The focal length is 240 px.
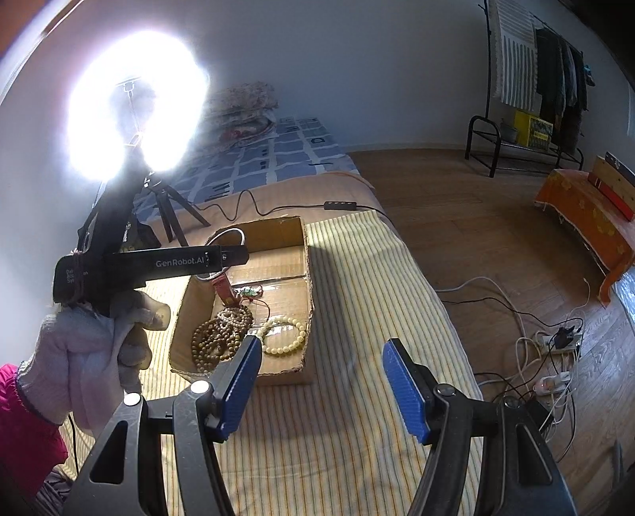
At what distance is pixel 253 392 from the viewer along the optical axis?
0.878ft

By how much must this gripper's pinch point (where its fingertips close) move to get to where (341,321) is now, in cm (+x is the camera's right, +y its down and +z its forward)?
(2.9, 2.6, 19.6)

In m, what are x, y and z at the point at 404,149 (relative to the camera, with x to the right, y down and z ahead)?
(0.647, -0.958, 1.611)

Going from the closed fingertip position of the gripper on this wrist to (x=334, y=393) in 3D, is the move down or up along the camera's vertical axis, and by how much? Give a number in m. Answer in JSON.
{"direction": "down", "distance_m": 0.099}

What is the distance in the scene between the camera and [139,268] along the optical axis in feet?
0.403

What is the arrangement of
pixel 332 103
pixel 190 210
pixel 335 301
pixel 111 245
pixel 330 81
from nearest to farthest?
pixel 111 245, pixel 335 301, pixel 190 210, pixel 330 81, pixel 332 103

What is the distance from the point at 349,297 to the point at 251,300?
14.8 centimetres

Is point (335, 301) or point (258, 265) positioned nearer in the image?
point (335, 301)

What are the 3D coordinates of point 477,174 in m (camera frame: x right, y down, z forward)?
(1.076, -0.688, 1.303)

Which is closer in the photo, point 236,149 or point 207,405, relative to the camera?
point 207,405

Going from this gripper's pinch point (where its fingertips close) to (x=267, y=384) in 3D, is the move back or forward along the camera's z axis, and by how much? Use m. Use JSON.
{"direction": "forward", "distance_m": 0.117}

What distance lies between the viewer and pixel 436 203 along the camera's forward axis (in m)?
1.077

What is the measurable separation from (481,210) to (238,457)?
1331mm

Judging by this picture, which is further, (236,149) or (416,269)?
(236,149)

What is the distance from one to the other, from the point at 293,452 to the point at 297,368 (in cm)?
10.5

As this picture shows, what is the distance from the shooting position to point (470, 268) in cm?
77.2

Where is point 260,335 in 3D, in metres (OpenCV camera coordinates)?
(-0.077, 0.080, 0.309)

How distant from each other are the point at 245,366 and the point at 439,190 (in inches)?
53.90

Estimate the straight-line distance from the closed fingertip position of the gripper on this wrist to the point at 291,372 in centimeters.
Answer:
11.2

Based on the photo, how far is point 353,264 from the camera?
0.385 m

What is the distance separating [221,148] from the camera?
3.440 feet

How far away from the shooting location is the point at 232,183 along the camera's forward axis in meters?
0.737

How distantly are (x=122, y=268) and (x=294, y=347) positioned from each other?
0.722 ft

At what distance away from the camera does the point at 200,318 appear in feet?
1.069

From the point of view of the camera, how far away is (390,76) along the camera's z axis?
3.981ft

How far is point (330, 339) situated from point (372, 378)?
0.250 feet

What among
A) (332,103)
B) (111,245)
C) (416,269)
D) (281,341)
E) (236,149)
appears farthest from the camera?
(332,103)
